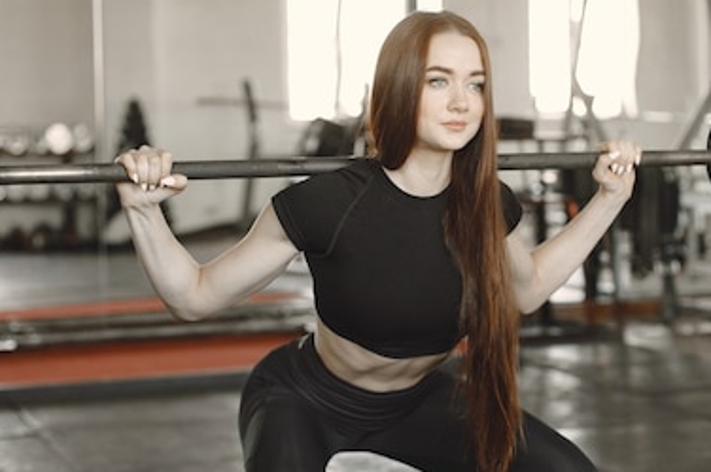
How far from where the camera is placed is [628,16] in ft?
23.0

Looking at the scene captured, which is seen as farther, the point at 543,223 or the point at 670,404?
the point at 543,223

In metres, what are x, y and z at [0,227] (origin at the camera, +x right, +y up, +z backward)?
(-1.55, 0.04, -6.59)

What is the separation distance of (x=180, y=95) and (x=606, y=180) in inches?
159

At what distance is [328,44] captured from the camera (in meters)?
6.51

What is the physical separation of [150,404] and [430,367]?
3.01 m

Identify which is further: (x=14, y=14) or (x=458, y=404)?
(x=14, y=14)

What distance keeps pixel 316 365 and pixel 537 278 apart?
40 centimetres

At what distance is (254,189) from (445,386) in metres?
4.27

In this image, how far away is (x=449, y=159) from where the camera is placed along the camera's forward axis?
236 centimetres

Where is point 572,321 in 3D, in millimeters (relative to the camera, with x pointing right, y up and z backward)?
(975, -387, -6721)

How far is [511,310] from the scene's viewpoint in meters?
2.37

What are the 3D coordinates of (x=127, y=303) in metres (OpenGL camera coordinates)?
(-0.98, -0.29, -6.47)

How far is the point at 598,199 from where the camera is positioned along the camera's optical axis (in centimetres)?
251

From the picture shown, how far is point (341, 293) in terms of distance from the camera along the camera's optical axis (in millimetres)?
2312

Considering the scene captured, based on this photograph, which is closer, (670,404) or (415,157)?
(415,157)

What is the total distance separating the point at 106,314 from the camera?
6.37 meters

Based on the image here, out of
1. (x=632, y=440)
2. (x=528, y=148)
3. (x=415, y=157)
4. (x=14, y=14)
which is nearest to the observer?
(x=415, y=157)

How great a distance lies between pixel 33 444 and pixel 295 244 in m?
2.62

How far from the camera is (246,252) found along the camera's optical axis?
7.50 feet

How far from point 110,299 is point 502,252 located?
171 inches

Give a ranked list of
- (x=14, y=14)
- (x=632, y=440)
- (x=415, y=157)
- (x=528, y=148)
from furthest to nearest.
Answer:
(x=528, y=148), (x=14, y=14), (x=632, y=440), (x=415, y=157)

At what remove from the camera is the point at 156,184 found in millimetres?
2210
